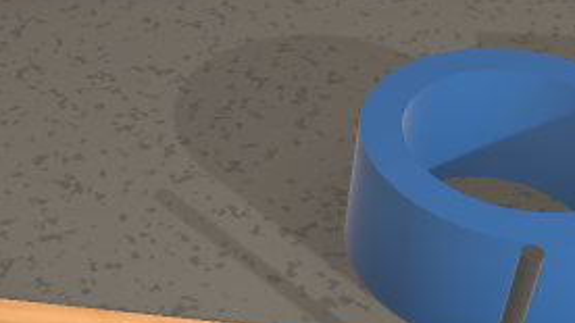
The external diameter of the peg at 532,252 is 0.006 meters.
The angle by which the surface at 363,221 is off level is 90 degrees.
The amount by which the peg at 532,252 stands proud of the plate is 0.065 meters.
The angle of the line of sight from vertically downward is 52 degrees.
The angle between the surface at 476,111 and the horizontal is 90 degrees.
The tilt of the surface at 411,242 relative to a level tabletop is 90 degrees.
